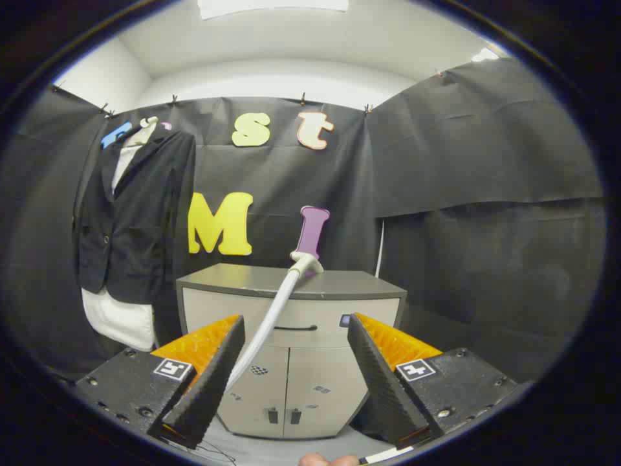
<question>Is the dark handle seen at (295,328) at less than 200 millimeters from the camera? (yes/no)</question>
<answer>No.</answer>
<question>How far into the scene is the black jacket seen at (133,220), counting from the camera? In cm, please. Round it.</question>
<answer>About 42 centimeters from the camera.</answer>
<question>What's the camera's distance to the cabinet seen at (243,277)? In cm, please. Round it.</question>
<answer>Somewhere near 51 centimeters.</answer>
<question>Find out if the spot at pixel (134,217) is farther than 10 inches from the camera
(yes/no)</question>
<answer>Yes.</answer>
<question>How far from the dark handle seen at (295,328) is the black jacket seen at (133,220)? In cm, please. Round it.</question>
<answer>Approximately 53 centimeters.</answer>
